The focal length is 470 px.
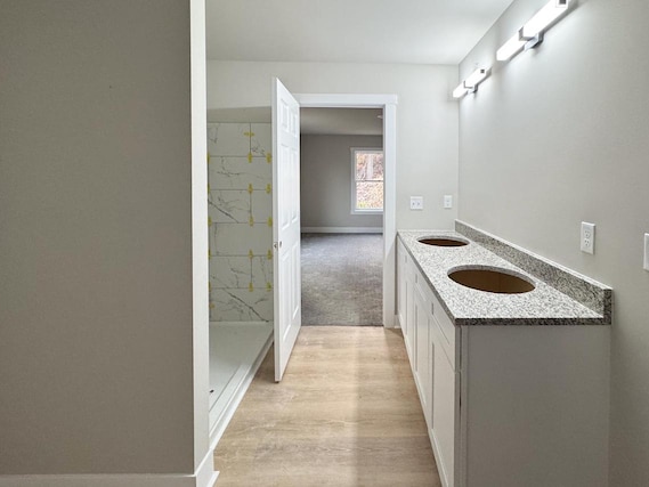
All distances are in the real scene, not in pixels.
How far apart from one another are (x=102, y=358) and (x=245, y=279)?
2402 millimetres

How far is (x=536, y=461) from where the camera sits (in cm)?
155

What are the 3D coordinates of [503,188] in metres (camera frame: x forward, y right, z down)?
(2.83, 1.08, -0.33)

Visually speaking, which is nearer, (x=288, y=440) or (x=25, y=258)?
(x=25, y=258)

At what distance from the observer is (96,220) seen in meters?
1.81

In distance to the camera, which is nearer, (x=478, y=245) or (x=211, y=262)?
(x=478, y=245)

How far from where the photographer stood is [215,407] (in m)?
2.59

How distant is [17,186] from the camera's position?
5.88 feet

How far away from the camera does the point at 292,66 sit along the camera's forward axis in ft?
12.7

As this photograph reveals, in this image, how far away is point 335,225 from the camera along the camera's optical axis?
11.5 m

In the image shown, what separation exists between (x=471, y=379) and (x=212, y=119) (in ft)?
10.7

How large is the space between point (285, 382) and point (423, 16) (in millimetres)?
2416

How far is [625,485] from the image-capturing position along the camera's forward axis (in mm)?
1520

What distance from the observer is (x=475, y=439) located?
156 cm

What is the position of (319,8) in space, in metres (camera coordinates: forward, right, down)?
(2.74, -0.03, -1.37)

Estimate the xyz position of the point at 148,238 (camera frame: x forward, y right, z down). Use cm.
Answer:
(181, -67, -2)

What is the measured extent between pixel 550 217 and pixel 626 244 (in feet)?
2.10

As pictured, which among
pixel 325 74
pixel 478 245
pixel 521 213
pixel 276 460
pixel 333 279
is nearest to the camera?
pixel 276 460

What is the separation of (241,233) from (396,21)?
217cm

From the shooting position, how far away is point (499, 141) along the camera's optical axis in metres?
2.90

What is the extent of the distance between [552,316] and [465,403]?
408mm

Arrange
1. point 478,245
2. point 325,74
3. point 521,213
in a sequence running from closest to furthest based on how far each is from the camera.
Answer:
point 521,213 < point 478,245 < point 325,74

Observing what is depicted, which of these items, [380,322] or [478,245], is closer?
[478,245]
